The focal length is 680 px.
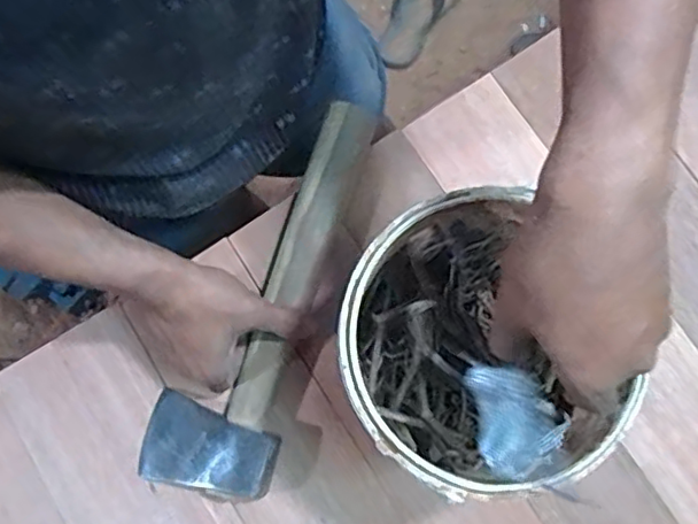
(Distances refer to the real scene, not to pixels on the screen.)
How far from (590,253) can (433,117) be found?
1.173ft

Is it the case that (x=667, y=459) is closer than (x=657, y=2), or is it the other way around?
(x=657, y=2)

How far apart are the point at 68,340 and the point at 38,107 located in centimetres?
29.6

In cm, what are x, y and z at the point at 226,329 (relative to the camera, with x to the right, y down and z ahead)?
(-9.1, 5.0, 50.5)

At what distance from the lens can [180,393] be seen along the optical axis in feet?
1.890

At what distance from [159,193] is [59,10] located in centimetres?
21.9

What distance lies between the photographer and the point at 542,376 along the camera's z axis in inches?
13.71

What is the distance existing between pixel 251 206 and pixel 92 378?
424 mm

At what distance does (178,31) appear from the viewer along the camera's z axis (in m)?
0.364

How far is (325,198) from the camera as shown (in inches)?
23.25

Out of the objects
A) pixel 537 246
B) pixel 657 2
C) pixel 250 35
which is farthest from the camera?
pixel 250 35

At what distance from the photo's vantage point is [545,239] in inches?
11.75

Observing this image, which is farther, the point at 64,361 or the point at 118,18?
the point at 64,361

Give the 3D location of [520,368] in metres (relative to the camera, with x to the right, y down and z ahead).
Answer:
(0.090, 0.055, 0.354)

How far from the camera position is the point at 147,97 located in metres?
0.400

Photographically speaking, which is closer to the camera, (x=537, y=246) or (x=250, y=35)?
(x=537, y=246)

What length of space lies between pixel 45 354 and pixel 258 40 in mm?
341

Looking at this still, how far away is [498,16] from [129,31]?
133.3cm

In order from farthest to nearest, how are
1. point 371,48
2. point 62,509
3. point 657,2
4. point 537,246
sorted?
point 371,48, point 62,509, point 537,246, point 657,2

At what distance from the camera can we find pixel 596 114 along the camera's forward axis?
27.4cm

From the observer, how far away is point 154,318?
19.60 inches

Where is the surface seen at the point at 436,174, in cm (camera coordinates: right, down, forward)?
(8.0, -8.0, 61.3)

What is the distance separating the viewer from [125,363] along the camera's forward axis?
23.07 inches
